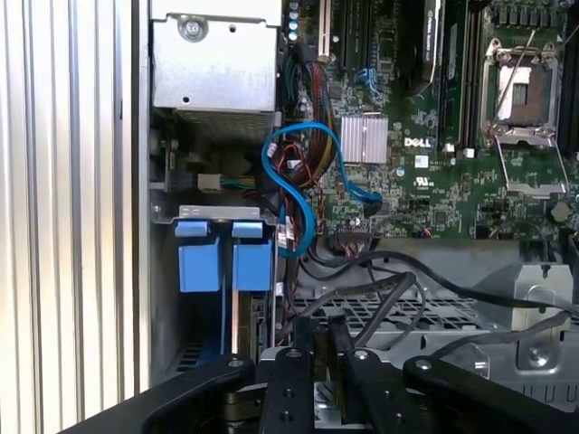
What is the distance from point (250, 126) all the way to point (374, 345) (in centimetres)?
18.4

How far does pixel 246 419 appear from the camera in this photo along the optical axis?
100mm

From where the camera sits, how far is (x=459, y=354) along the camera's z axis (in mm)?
245

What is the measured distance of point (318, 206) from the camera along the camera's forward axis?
13.36 inches

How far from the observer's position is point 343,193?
0.34 m

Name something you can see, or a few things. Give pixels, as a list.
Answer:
- blue cable [294,190]
- loose black cables [398,272]

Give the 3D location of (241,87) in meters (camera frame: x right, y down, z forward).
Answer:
(-0.025, -0.070, 0.185)

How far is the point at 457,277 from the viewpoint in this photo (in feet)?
1.22

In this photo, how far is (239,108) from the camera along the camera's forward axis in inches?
7.33

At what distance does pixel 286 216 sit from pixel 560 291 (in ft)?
0.73

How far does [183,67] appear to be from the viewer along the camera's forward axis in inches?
7.15

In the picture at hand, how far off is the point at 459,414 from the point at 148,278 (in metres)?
0.15

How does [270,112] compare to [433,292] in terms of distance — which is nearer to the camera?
[270,112]

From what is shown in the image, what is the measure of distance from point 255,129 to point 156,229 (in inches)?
3.65

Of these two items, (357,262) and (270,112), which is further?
(357,262)

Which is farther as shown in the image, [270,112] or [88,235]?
[88,235]

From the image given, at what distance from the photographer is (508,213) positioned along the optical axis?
1.172ft

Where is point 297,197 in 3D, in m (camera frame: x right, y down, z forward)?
(0.005, -0.016, 0.233)
